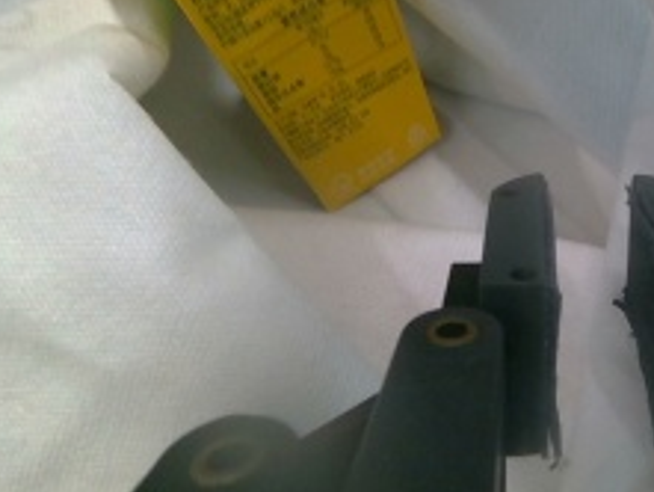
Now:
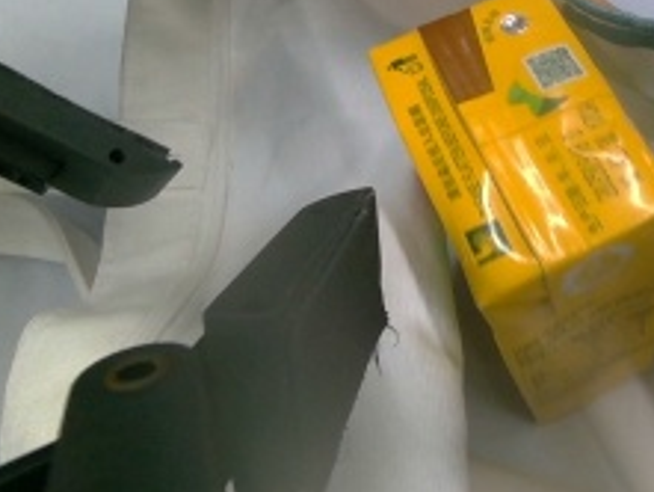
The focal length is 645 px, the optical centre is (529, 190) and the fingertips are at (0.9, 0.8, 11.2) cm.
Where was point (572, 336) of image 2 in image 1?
[276, 10]
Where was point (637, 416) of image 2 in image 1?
[431, 184]
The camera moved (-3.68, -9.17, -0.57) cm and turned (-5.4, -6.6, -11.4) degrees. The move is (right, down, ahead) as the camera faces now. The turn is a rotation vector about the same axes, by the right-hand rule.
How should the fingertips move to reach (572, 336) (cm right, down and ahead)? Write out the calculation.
Same point in image 1: (276, 10)
Lens distortion: small
Corrected for the turn = (276, 10) rotated by (5.4, 6.6, 11.4) degrees = (397, -89)
Parallax in y = -89 − 336 = -425 px
Pixels from centre = -89 − 190 = -279 px
Depth = (focal length × move down − pixels from centre × move ahead) / parallax = (645 × (-9.17) − (-279) × (-0.57)) / (-425) = (-5914.65 − 159.03) / (-425) = -6073.68 / (-425) = 14.3 cm
Right of the camera = (x − centre x) × depth / focal length = (572 − 529) × 14.3 / 645 = 1.0 cm
Down from the camera = (y − centre y) × depth / focal length = (336 − 190) × 14.3 / 645 = 3.2 cm
Offset = (right, down, depth) − fingertips = (1.0, 3.2, 14.3) − (0.9, 0.8, 11.2) = (0.1, 2.4, 3.1) cm
Between the fingers? no
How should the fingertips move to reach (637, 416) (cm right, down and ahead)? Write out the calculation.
Same point in image 1: (431, 184)
Lens distortion: small
Corrected for the turn = (431, 184) rotated by (5.4, 6.6, 11.4) degrees = (514, 112)
Parallax in y = 112 − 416 = -304 px
Pixels from centre = 112 − 190 = -78 px
Depth = (focal length × move down − pixels from centre × move ahead) / parallax = (645 × (-9.17) − (-78) × (-0.57)) / (-304) = (-5914.65 − 44.46) / (-304) = -5959.11 / (-304) = 19.6 cm
Right of the camera = (x − centre x) × depth / focal length = (637 − 529) × 19.6 / 645 = 3.3 cm
Down from the camera = (y − centre y) × depth / focal length = (416 − 190) × 19.6 / 645 = 6.9 cm
Offset = (right, down, depth) − fingertips = (3.3, 6.9, 19.6) − (0.9, 0.8, 11.2) = (2.4, 6.1, 8.4) cm
Between the fingers? no
